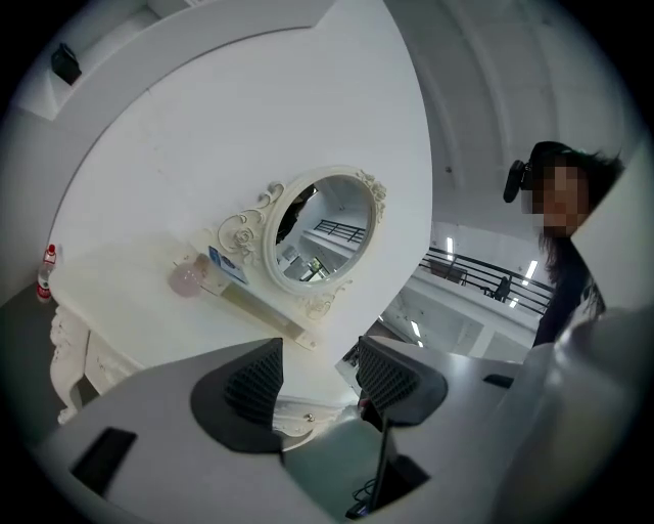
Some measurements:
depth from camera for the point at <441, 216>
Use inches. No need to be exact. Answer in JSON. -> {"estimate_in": 168}
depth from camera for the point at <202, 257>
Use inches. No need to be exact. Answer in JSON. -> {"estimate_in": 14}
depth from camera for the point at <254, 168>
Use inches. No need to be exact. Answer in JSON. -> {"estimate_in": 19}
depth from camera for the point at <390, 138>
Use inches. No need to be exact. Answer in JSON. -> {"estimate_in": 28}
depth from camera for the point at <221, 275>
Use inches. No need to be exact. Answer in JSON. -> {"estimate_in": 16}
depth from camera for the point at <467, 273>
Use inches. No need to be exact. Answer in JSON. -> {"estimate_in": 105}
